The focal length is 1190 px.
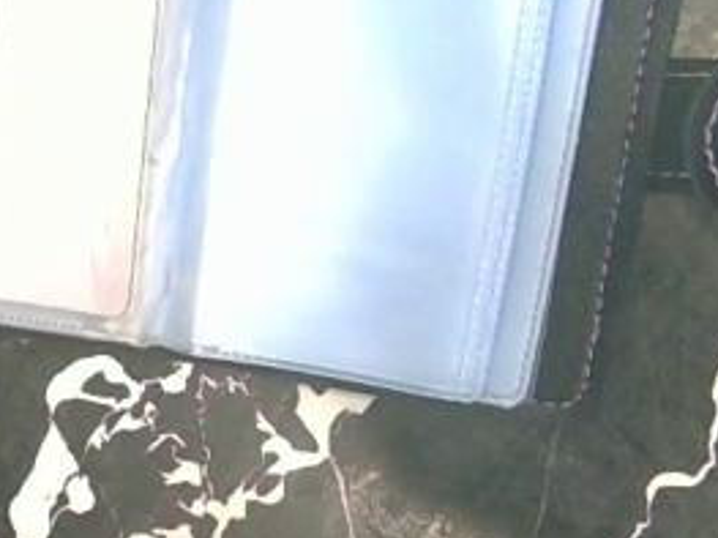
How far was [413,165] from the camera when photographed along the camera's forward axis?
0.717ft

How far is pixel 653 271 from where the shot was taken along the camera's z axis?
0.727 ft

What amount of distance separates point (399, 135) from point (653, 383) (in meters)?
0.06

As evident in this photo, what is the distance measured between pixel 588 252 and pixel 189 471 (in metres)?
0.09

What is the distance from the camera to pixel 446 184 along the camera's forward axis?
8.55 inches

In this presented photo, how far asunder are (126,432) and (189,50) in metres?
0.08

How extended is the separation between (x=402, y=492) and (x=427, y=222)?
0.173 feet

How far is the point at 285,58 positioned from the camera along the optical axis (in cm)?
22.4

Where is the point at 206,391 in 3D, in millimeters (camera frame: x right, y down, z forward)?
(-31, 25, 242)

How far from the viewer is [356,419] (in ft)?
0.77

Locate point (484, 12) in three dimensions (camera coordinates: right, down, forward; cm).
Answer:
(1.9, -4.2, 21.5)

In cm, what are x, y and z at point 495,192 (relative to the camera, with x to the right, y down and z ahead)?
(2.1, -1.2, 21.5)

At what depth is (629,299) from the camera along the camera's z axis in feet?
0.73

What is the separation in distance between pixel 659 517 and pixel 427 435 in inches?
1.65

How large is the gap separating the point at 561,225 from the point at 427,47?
0.124ft

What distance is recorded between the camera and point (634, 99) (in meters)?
0.21

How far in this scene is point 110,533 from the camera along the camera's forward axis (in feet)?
0.81

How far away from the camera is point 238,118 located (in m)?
0.23
